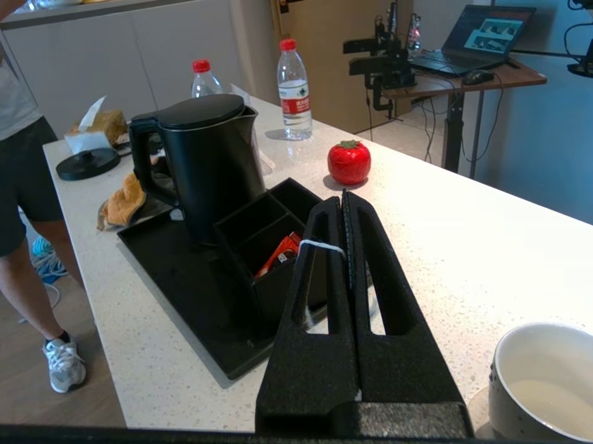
depth to the black cup near <573, 382> = 252 mm
the black kettle near <215, 160> camera range = 528 mm
measured depth of the spot at pixel <495, 79> = 1186 mm
the spot at pixel <16, 106> distance from viewpoint = 1115 mm
